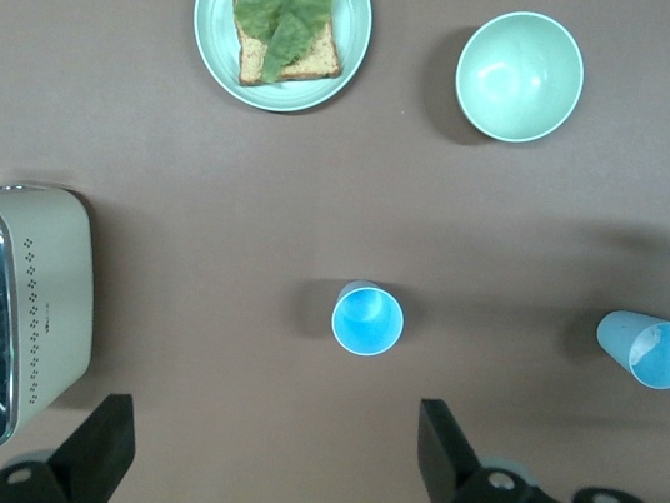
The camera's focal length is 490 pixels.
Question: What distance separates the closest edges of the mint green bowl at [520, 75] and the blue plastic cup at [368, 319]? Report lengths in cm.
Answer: roughly 21 cm

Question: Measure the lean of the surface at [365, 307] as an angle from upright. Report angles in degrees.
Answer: roughly 72 deg

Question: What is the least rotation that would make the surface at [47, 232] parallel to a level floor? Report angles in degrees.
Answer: roughly 90 deg

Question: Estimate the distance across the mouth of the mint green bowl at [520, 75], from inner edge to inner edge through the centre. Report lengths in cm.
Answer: roughly 12 cm

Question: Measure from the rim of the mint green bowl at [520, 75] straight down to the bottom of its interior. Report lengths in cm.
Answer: roughly 4 cm

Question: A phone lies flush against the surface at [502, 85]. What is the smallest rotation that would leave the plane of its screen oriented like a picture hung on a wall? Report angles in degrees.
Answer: roughly 89 deg

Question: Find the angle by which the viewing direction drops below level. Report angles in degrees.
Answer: roughly 80 deg

